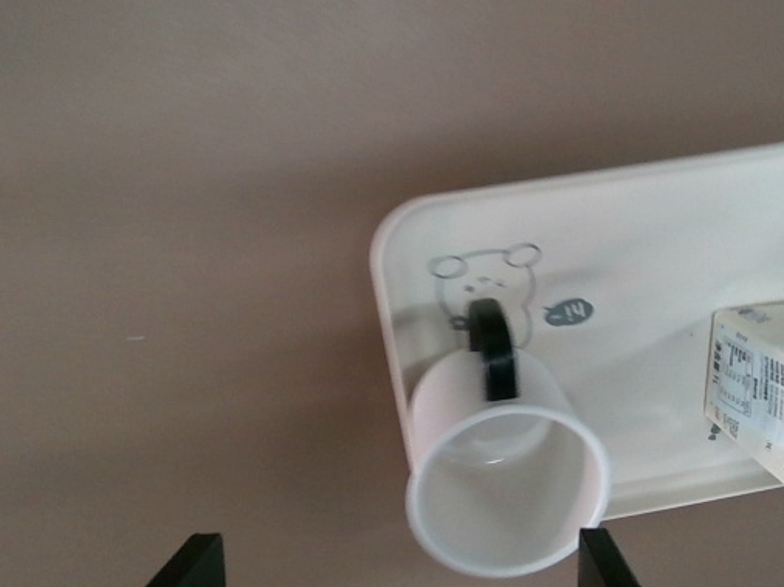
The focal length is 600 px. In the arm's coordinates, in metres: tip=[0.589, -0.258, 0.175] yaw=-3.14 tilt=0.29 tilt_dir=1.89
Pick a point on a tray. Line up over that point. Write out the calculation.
Tray: pixel (609, 265)
Where the gripper would land: (393, 315)
Gap right in the picture ≈ 0.122 m
Gap up in the picture ≈ 0.023 m
Picture right, in the arm's axes = (cos(yaw), sin(yaw)) = (cos(-3.14), sin(-3.14)) = (-1.000, -0.002)
Picture up, in the arm's axes = (-sin(yaw), cos(yaw)) = (0.002, -1.000)
Move = gap right × picture right + gap up × picture up = 0.122 × (-1.000, -0.002) + 0.023 × (0.002, -1.000) = (-0.122, -0.023) m
Target = tip + move = (0.589, -0.258) + (-0.122, -0.023) = (0.467, -0.281) m
Distance to move = √((-0.122)² + (-0.023)²) = 0.124 m
Lined up before moving (within 0.02 m)? 0.124 ≥ 0.02, so no
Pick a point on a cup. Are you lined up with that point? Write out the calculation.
Cup: pixel (508, 473)
Where the gripper would land: (393, 315)
Gap right in the picture ≈ 0.065 m
Gap up in the picture ≈ -0.103 m
Picture right, in the arm's axes = (cos(yaw), sin(yaw)) = (cos(-3.14), sin(-3.14)) = (-1.000, -0.002)
Picture up, in the arm's axes = (-sin(yaw), cos(yaw)) = (0.002, -1.000)
Move = gap right × picture right + gap up × picture up = 0.065 × (-1.000, -0.002) + (-0.103) × (0.002, -1.000) = (-0.065, 0.103) m
Target = tip + move = (0.589, -0.258) + (-0.065, 0.103) = (0.524, -0.155) m
Distance to move = √((-0.065)² + 0.103²) = 0.122 m
Lined up (within 0.02 m)? 0.122 ≥ 0.02, so no
